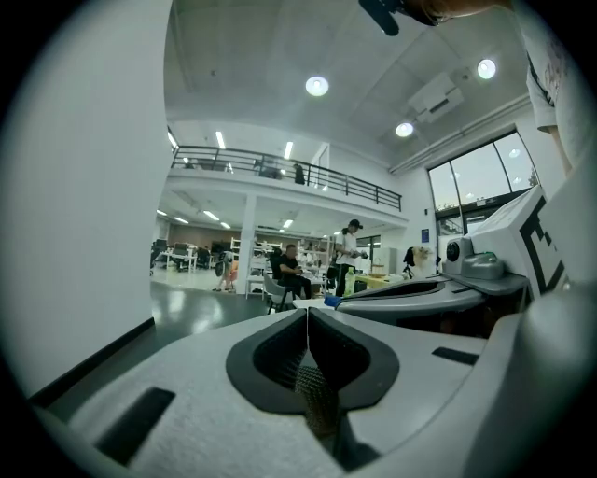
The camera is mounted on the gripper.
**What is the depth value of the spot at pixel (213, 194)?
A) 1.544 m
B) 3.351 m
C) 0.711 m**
B)

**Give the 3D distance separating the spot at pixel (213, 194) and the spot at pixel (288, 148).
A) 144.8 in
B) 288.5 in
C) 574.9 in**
A)

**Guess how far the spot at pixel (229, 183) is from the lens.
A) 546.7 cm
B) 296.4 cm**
B)

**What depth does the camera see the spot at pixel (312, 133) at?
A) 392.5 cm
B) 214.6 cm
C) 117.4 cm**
A)

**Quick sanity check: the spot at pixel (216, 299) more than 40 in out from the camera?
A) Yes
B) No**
A)

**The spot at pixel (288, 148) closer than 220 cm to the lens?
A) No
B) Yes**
A)

